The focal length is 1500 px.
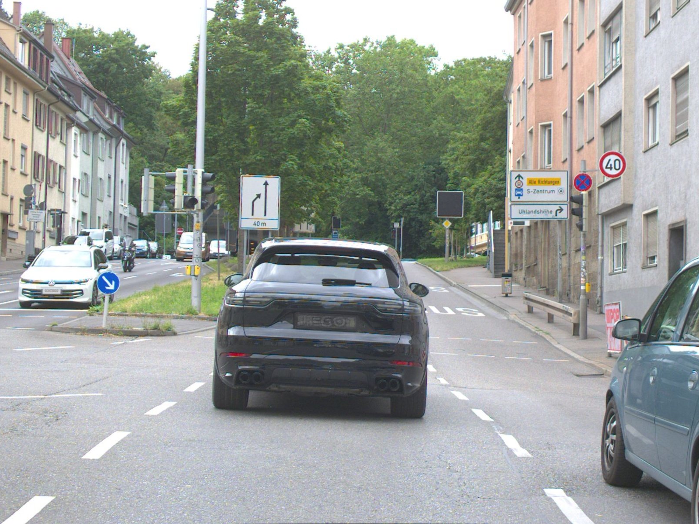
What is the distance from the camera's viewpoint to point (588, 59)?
1799 inches

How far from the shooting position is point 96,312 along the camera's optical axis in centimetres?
3293

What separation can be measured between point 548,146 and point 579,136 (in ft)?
8.04

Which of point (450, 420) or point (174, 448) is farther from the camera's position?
point (450, 420)

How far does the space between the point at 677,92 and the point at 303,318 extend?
72.6ft

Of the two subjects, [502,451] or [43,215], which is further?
[43,215]

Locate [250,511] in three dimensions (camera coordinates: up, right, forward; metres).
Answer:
(-1.40, -0.56, 8.47)

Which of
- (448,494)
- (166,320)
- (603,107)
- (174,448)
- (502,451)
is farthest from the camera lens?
(603,107)

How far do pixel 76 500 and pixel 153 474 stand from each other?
103 cm

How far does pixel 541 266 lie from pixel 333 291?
1780 inches

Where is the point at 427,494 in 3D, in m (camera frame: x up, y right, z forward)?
(-1.45, 0.49, 9.41)

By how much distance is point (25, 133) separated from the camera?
79197 millimetres

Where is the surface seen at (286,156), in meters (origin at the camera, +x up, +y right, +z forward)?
(3.50, -2.09, 50.08)

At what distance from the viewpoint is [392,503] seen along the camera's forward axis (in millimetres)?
8982

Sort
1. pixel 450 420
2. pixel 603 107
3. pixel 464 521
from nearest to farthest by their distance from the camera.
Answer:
pixel 464 521 → pixel 450 420 → pixel 603 107

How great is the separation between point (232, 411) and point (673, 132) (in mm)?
22120

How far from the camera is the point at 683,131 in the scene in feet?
105

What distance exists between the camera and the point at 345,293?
12.7m

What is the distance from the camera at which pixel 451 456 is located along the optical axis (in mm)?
11263

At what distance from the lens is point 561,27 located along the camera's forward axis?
50.6 metres

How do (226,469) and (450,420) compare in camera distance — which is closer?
(226,469)

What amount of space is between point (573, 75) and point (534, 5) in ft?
41.5

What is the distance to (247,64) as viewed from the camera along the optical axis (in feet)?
161
